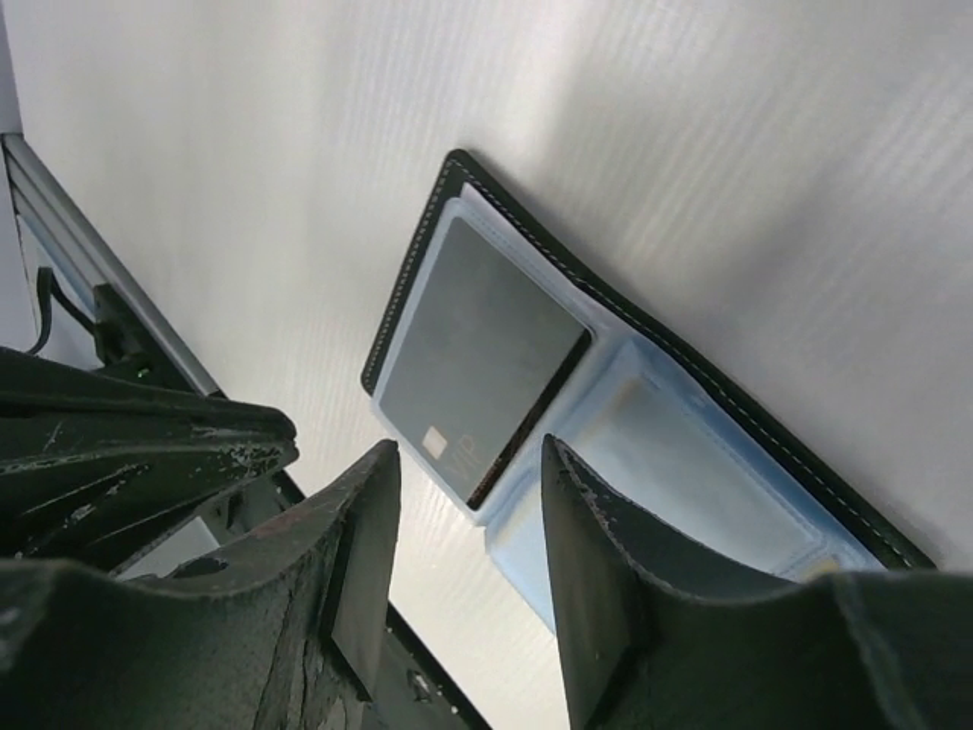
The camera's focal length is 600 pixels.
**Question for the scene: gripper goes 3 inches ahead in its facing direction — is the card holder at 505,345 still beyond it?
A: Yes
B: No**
B

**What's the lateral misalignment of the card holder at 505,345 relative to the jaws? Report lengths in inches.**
0.4 inches to the right

